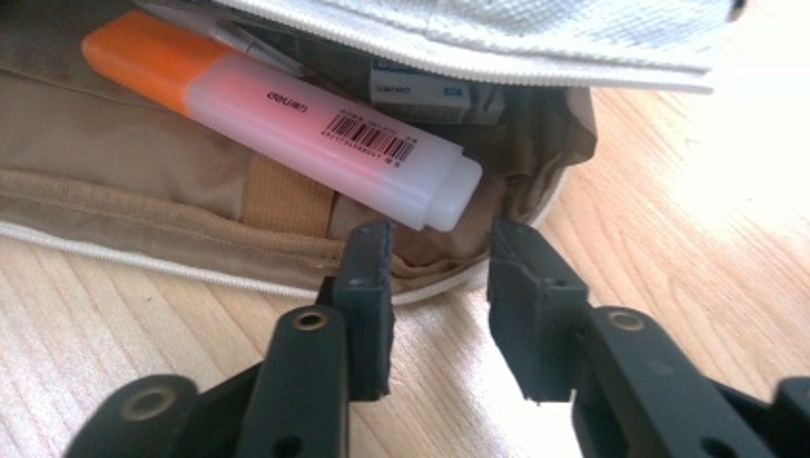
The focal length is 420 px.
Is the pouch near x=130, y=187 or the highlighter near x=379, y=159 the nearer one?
Closer: the highlighter
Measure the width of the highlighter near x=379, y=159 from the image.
Probably around 2.2 cm.
